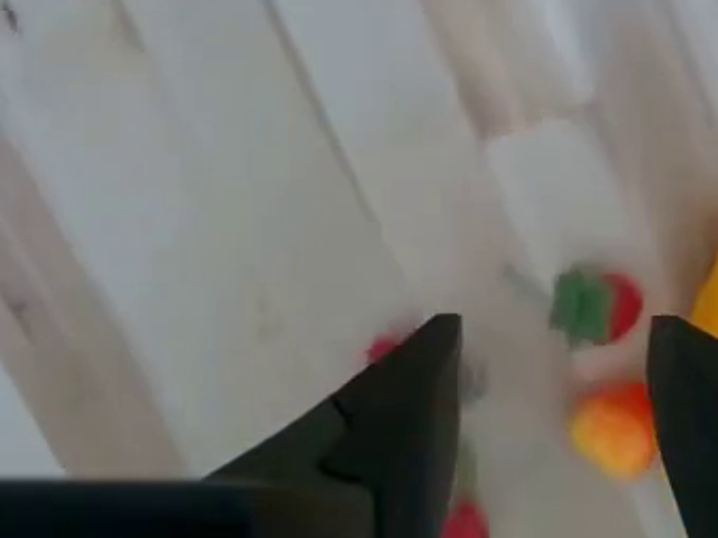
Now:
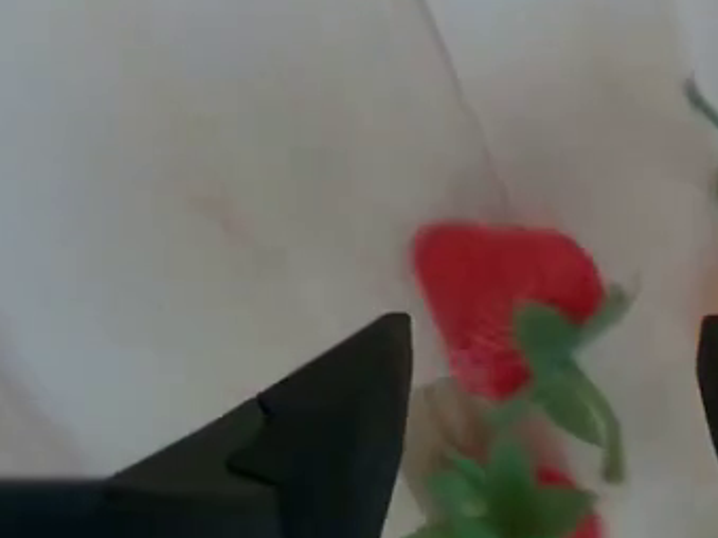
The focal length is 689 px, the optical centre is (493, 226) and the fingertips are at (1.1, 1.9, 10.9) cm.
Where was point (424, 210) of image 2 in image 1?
[376, 326]
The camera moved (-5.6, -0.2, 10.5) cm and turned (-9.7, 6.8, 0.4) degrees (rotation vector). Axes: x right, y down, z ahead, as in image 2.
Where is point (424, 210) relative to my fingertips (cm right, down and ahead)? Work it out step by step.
Match in image 1: (376, 326)
Lens distortion: small
Without the rotation = (376, 326) rotated by (9.7, -6.8, -0.4) degrees = (292, 211)
Parallax in x = 292 - 424 = -132 px
Pixels from centre = 292 - 493 = -201 px
Depth = (focal length * move right - pixels from centre * move ahead) / parallax = (689 * (-5.6) - (-201) * 10.5) / (-132) = (-3858.4 - (-2110.5)) / (-132) = -1747.9 / (-132) = 13.2 cm
Right of the camera = (x - centre x) * depth / focal length = (424 - 493) * 13.2 / 689 = -1.3 cm
Down from the camera = (y - centre y) * depth / focal length = (210 - 226) * 13.2 / 689 = -0.3 cm
Offset = (right, down, depth) - fingertips = (-1.3, -0.3, 13.2) - (1.1, 1.9, 10.9) = (-2.4, -2.2, 2.3) cm
Would the fingertips close on that exact spot? no
